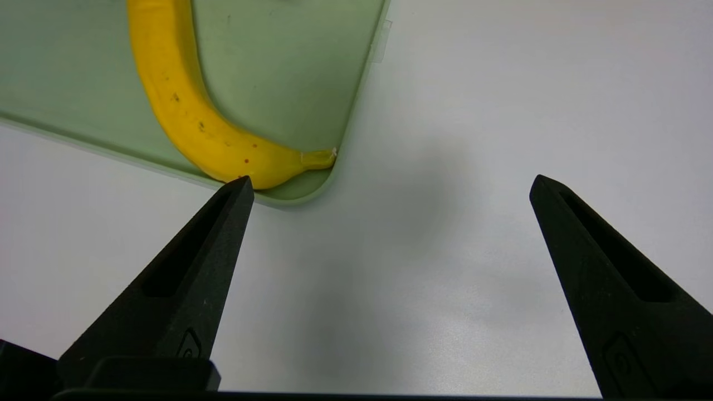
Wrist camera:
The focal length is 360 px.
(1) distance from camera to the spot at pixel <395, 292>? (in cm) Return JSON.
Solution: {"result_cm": 22.5}
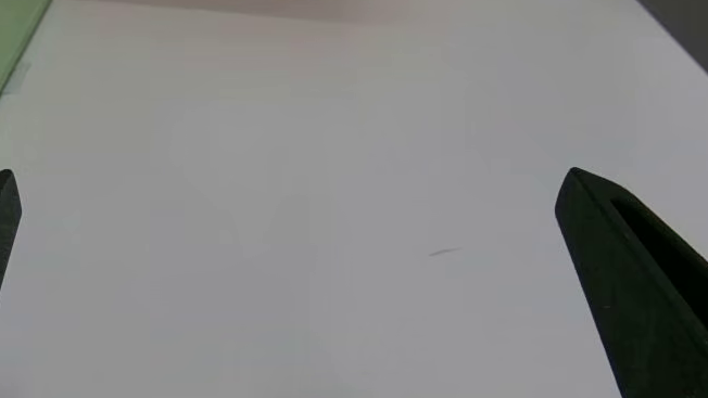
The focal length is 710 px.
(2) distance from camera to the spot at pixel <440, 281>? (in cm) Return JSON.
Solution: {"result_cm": 28.2}
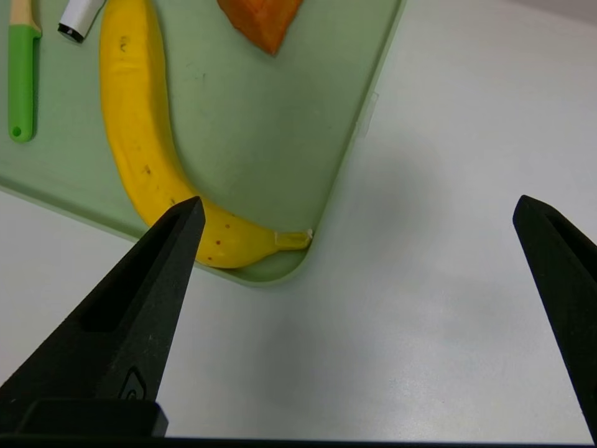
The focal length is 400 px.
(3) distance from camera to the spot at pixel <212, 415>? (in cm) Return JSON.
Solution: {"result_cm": 24.6}
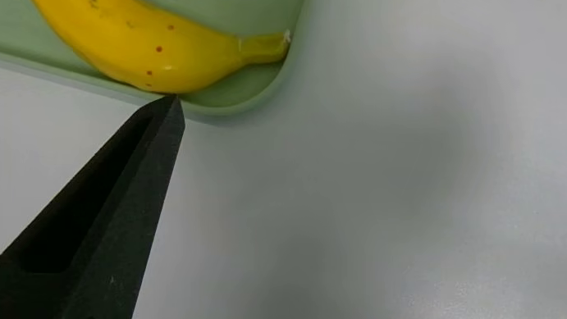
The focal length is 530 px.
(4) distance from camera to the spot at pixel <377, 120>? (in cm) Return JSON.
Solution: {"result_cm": 22.9}
